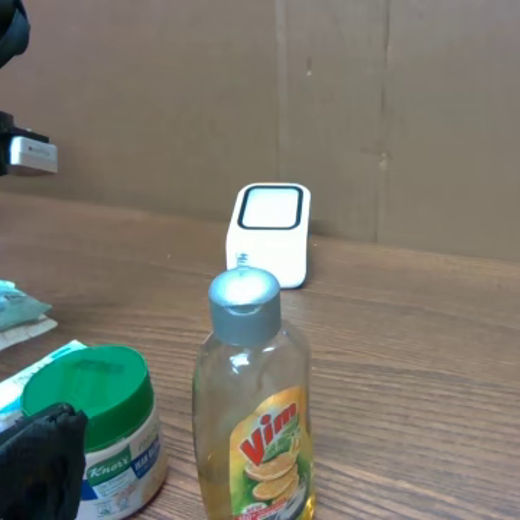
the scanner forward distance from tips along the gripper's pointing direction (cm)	41.2
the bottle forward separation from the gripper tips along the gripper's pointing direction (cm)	9.1
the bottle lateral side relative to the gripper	left
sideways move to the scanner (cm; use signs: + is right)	-7.0
